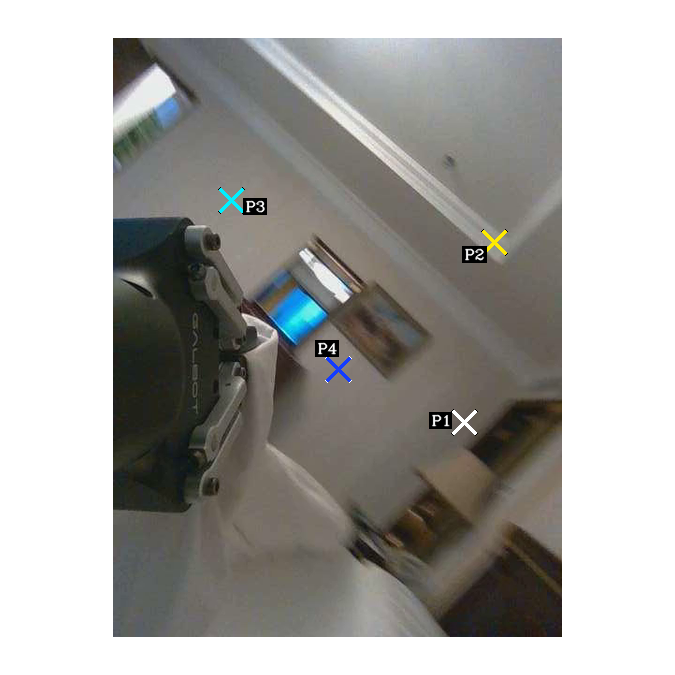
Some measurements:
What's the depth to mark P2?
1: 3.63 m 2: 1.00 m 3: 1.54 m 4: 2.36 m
4
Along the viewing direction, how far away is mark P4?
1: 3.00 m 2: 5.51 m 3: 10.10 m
1
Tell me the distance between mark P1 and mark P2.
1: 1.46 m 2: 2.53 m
1
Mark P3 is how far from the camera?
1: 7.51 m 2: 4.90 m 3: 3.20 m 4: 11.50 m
3
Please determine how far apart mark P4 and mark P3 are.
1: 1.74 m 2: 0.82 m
1
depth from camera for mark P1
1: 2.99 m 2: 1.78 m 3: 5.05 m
1
